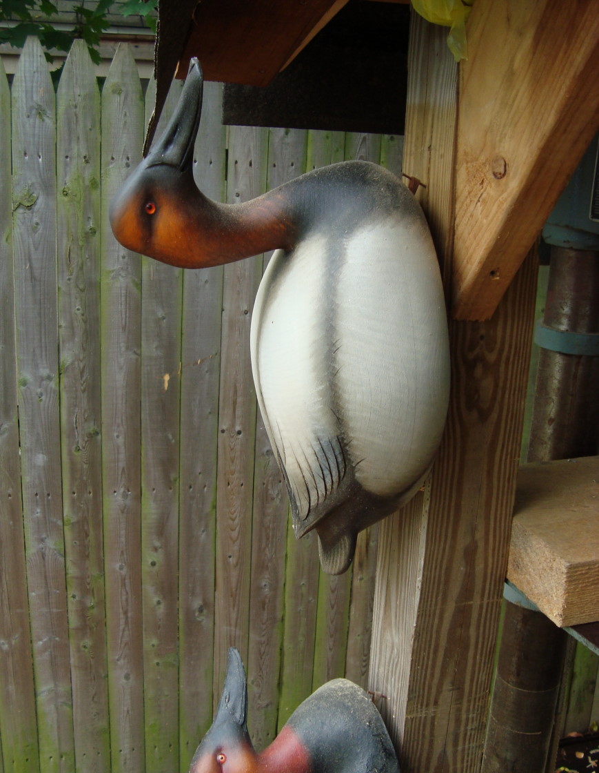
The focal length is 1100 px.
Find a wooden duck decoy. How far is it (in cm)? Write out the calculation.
Pixel: (319, 323)
Edge pixels: (191, 64), (407, 497)
Size in the image = sqrt((407 - 191)**2 + (497 - 64)**2) = 484 px
Actual size ~ 38.0 cm
Distance from the camera = focal length * actual size / size in the image = 1100 * 38.0 / 484 = 86.4 cm
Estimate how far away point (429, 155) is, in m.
0.925
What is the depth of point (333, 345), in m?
0.846
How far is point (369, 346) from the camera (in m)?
0.846
